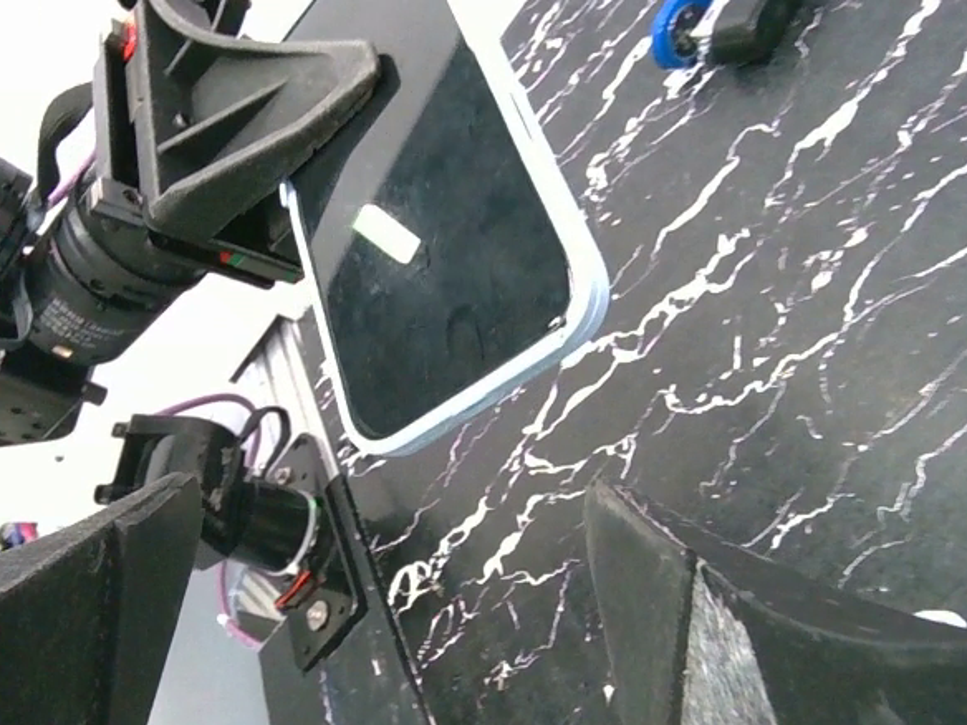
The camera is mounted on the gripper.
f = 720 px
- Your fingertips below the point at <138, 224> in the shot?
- yes
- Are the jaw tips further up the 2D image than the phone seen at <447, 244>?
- no
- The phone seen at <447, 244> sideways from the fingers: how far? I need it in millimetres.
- right by 13 mm
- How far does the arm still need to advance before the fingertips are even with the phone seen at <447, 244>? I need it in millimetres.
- 52 mm
